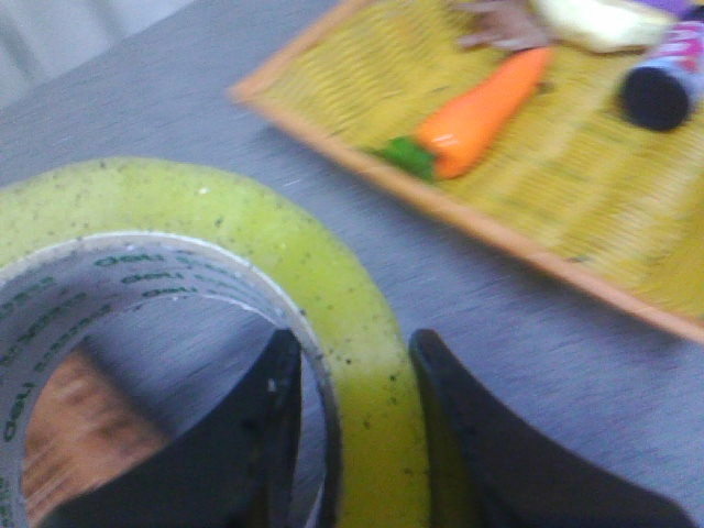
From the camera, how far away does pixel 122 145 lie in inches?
15.76

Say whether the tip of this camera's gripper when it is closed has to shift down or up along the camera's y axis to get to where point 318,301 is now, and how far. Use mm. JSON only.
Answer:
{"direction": "up", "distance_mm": 22}

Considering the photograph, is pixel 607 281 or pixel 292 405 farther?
pixel 607 281

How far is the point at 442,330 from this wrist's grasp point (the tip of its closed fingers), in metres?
0.184

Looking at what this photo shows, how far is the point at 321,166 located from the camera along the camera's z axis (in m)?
0.372

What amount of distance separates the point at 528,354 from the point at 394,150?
12.9 cm

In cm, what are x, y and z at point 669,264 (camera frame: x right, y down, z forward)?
(17.5, 1.2, 30.4)

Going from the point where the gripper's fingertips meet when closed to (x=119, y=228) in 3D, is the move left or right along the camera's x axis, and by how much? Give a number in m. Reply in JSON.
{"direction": "left", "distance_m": 0.044}

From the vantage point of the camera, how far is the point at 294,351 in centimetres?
9.9

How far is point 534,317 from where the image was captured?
0.293 meters

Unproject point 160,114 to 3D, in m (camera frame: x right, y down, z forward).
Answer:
(-0.148, -0.097, 0.418)

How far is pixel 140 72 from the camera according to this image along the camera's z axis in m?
0.451

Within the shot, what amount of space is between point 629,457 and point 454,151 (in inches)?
7.17

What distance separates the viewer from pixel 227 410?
77 millimetres

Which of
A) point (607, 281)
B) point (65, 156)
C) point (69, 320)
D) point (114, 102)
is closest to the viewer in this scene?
point (69, 320)

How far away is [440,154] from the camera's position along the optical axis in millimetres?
327

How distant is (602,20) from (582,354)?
25.1cm

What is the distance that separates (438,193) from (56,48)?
1.233 feet

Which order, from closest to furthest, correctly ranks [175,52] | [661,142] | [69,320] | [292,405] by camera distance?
[292,405]
[69,320]
[661,142]
[175,52]

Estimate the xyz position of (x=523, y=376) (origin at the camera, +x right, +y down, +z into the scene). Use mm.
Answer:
(86, 68, 275)

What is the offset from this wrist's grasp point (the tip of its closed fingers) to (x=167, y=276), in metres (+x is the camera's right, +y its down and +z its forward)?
(-0.042, -0.025, 0.007)

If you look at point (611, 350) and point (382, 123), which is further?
point (382, 123)

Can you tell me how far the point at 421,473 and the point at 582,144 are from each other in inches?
12.56

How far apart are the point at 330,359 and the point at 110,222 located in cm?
5.0

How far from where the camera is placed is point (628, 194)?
0.335 meters

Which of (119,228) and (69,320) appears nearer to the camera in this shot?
(119,228)

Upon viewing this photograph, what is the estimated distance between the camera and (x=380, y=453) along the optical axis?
0.094 meters
